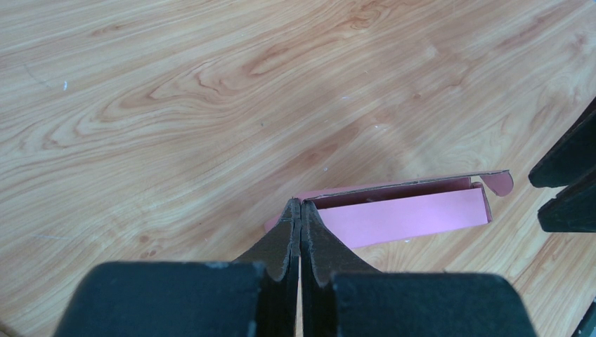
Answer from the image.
| the pink paper box at (375, 213) horizontal offset from tool tip | right: 39 mm |
